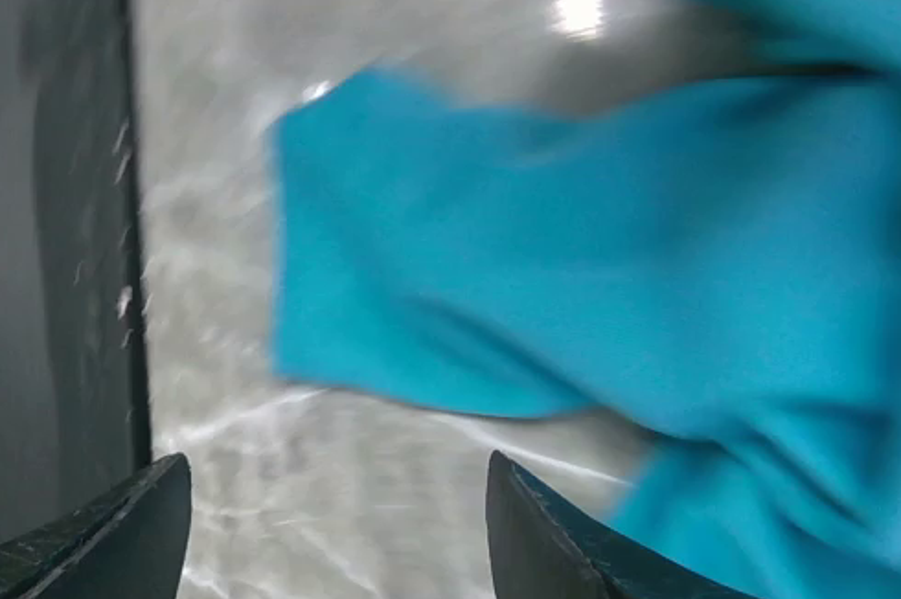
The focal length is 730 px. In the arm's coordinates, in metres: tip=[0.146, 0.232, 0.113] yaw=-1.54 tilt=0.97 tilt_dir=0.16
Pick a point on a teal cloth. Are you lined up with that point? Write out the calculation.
Teal cloth: pixel (699, 259)
Where the gripper would land if lowered straight down: (403, 461)
Error right in the image ≈ 0.086 m
Error up in the image ≈ 0.054 m
Image right, in the arm's axes = (cos(yaw), sin(yaw)) = (cos(-1.54), sin(-1.54)) = (0.031, -1.000)
Image up, in the arm's axes = (-sin(yaw), cos(yaw)) = (1.000, 0.031)
Move = error right × image right + error up × image up = 0.086 × (0.031, -1.000) + 0.054 × (1.000, 0.031) = (0.057, -0.084) m
Goal = tip + move = (0.146, 0.232) + (0.057, -0.084) = (0.203, 0.148) m
Distance to move = √(0.057² + (-0.084)²) = 0.102 m
Lined up (within 0.02 m)? 0.102 ≥ 0.02, so no
